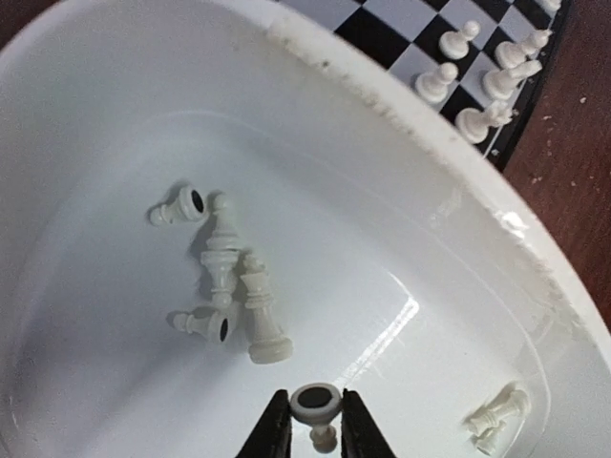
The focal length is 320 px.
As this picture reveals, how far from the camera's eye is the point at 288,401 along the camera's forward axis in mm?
84

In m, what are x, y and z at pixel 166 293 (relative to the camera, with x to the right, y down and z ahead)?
(-0.067, 0.025, 0.133)

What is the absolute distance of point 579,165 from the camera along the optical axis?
0.570 feet

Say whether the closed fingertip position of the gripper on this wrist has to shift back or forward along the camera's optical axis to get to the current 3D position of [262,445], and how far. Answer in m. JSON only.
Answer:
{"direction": "back", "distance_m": 0.030}

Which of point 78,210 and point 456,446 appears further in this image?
point 456,446

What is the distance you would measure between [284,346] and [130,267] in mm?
78

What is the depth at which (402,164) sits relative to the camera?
0.285 feet

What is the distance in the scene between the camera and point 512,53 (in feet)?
0.444

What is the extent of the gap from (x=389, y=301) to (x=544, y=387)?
0.415 ft

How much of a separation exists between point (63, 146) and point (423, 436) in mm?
228

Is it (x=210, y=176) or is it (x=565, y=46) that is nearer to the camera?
(x=210, y=176)

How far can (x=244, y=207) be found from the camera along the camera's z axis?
5.37 inches

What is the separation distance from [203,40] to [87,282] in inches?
4.73

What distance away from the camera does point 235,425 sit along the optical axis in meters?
0.140

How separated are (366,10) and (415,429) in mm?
225

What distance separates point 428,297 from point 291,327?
2.68 inches

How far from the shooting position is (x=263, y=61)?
0.265 ft

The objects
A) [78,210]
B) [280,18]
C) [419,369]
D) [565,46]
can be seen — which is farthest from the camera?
[565,46]

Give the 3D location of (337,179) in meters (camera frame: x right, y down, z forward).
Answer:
(0.009, -0.023, 0.125)

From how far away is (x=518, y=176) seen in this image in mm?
164

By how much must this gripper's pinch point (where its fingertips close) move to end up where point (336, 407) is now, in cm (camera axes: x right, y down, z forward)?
(0.5, -0.5, -1.1)

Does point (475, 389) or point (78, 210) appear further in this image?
point (475, 389)

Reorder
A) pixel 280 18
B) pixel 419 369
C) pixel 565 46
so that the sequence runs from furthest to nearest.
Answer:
pixel 565 46, pixel 419 369, pixel 280 18

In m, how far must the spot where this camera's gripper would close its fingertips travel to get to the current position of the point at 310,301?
0.055

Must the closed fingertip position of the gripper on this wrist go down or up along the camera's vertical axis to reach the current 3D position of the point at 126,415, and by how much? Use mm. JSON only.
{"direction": "down", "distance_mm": 40}

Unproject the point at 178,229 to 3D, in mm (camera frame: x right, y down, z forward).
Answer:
(-60, -4, 133)

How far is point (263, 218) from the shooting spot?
5.44 inches
